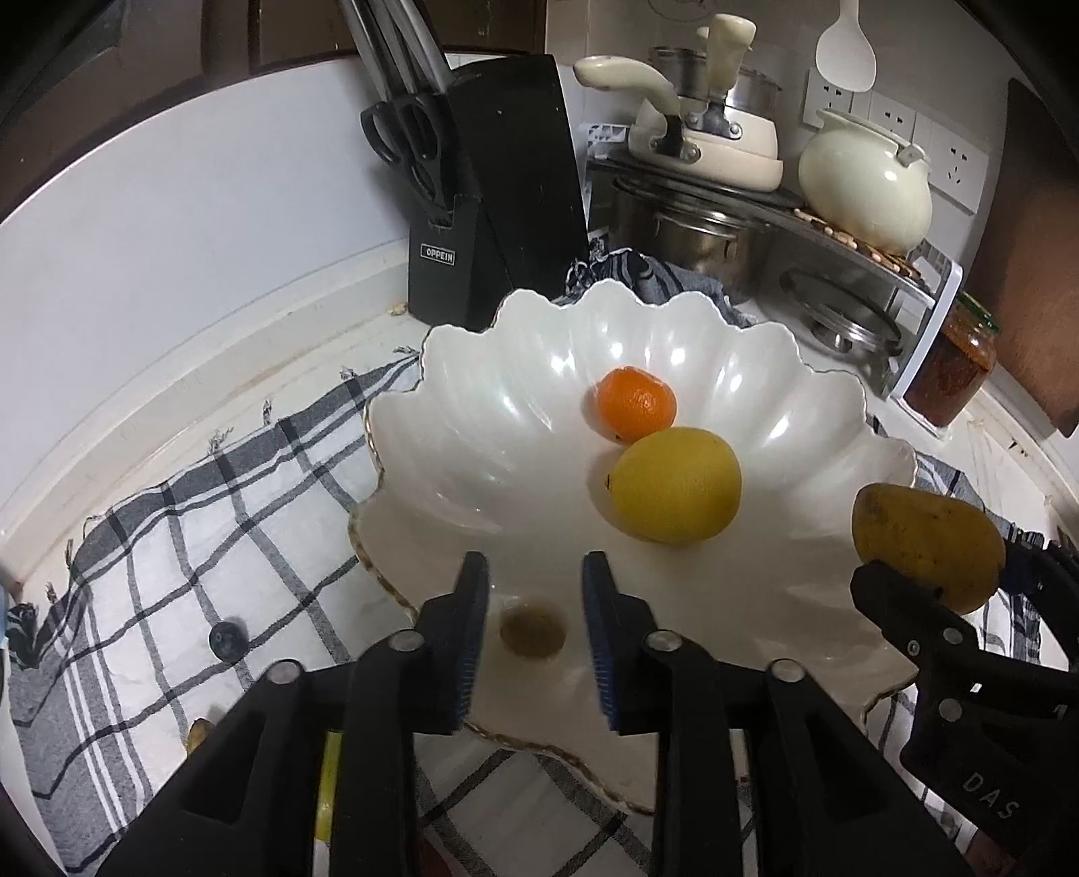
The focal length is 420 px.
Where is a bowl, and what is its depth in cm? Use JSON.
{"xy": [496, 458], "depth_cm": 22.4}
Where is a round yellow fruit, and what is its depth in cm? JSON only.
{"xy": [676, 485], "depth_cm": 17.2}
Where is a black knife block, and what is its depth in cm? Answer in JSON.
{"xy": [514, 233], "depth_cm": 28.2}
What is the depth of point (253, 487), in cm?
21.9
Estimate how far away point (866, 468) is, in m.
0.189
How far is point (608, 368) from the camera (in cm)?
26.3
